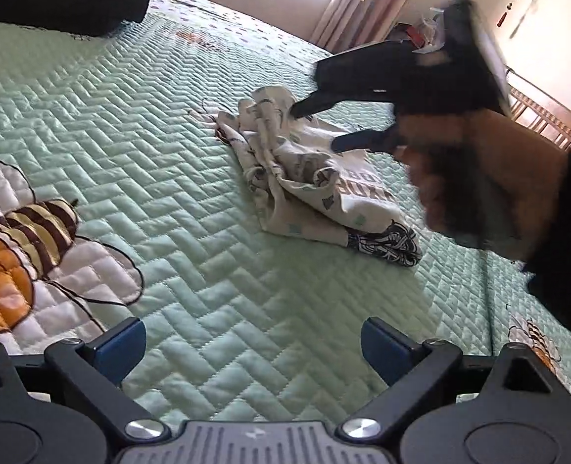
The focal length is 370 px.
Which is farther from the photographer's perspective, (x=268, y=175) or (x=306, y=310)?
(x=268, y=175)

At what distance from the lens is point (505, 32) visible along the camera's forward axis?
1847mm

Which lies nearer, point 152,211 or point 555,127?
point 152,211

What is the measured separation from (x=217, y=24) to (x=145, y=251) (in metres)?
0.977

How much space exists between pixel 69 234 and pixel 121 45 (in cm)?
39.7

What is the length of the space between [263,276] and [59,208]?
0.462 ft

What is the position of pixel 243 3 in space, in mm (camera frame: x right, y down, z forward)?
(-249, -1505, 2087)

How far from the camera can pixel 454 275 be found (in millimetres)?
398

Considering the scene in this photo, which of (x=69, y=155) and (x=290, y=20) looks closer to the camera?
(x=69, y=155)

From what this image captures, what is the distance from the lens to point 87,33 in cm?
43.0

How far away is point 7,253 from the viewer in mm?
153

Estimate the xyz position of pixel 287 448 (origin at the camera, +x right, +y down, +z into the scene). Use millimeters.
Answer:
(1, 37, 55)

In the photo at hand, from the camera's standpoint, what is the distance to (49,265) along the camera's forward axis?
0.165 metres

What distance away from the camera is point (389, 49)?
8.58 inches

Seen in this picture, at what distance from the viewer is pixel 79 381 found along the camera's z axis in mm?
68

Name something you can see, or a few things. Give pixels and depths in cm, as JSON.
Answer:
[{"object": "folded black garment", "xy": [42, 3], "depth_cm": 36.8}, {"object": "embroidered bee", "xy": [2, 248], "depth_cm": 15.3}, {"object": "green quilted bedspread", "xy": [101, 100], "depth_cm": 32.3}, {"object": "crumpled cream garment", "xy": [299, 184], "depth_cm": 29.7}]

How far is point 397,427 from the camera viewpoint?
6.3cm

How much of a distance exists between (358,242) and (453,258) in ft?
0.605
